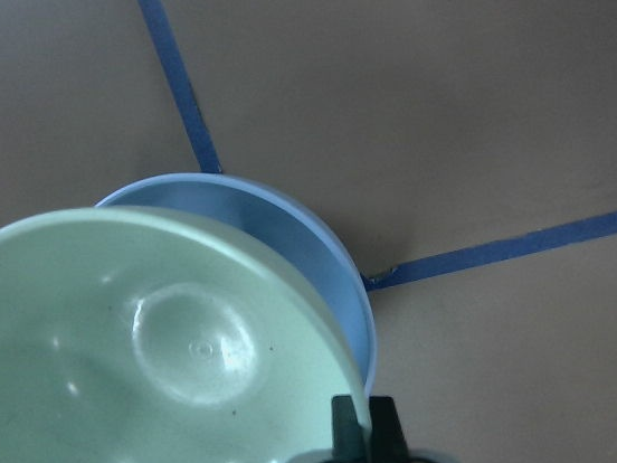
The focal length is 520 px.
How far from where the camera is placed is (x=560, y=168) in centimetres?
21.7

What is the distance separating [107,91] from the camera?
0.25m

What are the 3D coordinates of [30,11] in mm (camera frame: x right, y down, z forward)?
(-127, -101, 243)

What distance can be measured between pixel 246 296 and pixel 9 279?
0.230 feet

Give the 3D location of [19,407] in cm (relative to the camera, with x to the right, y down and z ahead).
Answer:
(-9.2, 5.6, 16.7)

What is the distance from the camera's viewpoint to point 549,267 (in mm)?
229

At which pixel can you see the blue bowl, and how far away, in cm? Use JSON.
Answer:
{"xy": [288, 226], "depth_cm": 22.4}

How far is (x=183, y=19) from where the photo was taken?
0.756 ft

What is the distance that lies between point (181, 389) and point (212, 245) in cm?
7.4

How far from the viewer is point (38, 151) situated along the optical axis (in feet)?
0.86

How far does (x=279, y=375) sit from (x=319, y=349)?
0.080ft

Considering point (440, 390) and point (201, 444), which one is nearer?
point (201, 444)

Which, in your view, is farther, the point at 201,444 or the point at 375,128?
the point at 375,128

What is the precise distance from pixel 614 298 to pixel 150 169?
222 mm

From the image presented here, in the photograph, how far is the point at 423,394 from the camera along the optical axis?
259mm

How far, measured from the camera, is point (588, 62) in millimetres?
204

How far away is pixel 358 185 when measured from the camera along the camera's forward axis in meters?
0.24

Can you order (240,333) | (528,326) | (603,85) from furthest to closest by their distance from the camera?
(528,326) > (603,85) > (240,333)
